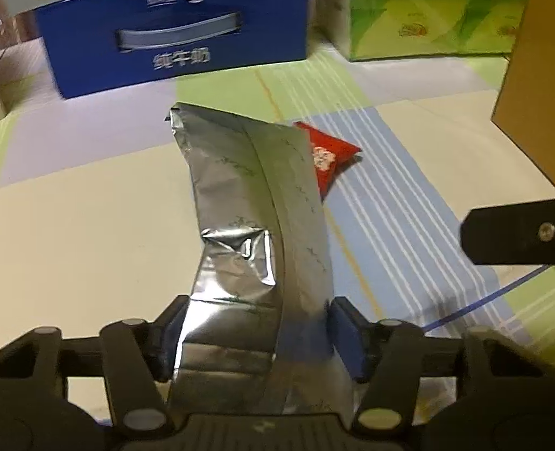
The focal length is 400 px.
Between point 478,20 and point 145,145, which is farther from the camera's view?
point 478,20

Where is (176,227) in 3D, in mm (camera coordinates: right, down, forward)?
(-56, 1, 219)

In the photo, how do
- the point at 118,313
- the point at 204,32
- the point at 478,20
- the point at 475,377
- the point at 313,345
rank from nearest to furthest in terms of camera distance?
the point at 475,377 → the point at 313,345 → the point at 118,313 → the point at 204,32 → the point at 478,20

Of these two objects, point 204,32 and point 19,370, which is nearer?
point 19,370

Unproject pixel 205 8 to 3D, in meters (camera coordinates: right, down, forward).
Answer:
(-0.057, -0.174, 0.286)

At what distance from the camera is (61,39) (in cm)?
26.4

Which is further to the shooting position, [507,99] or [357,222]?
[507,99]

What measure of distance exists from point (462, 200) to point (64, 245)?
0.245 meters

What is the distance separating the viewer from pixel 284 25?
1.040 feet

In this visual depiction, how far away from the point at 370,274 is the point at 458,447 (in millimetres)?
153

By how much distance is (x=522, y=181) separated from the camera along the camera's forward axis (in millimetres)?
253

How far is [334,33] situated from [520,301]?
0.294 meters

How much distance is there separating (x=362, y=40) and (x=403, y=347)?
0.319 meters

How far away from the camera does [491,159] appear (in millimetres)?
266

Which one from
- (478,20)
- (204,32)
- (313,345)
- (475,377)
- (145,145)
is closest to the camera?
(475,377)

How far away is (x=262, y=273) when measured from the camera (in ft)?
0.412

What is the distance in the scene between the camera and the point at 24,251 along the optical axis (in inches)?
8.01

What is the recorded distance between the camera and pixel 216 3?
285mm

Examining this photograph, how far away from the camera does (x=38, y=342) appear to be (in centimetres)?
8.1

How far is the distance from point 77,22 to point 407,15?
0.290 meters

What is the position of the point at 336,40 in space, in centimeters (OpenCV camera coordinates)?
(5.9, -17.9, 35.8)

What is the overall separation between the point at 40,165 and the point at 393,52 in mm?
324

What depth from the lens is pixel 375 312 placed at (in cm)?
19.0
